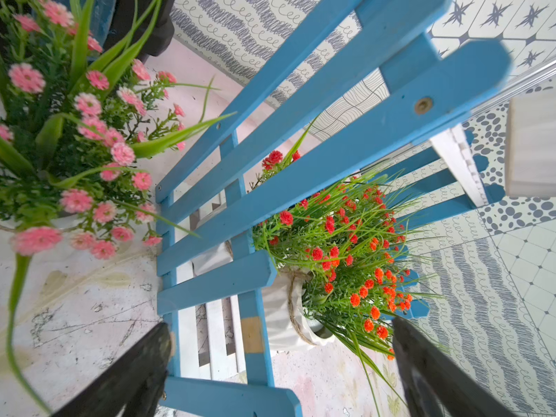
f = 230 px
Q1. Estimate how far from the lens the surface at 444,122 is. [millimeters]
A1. Looking through the camera, the surface at 444,122 is about 86 millimeters away.

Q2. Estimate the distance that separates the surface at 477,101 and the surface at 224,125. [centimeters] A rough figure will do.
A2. The vector from the surface at 477,101 to the surface at 224,125 has a length of 16 centimeters.

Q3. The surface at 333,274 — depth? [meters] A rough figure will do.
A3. Measured from the camera, the surface at 333,274 is 0.19 meters away.

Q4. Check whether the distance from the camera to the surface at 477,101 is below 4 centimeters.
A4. no

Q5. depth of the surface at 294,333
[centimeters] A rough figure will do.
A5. From the lens, the surface at 294,333 is about 25 centimeters away.

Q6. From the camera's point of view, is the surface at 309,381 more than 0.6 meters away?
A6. no

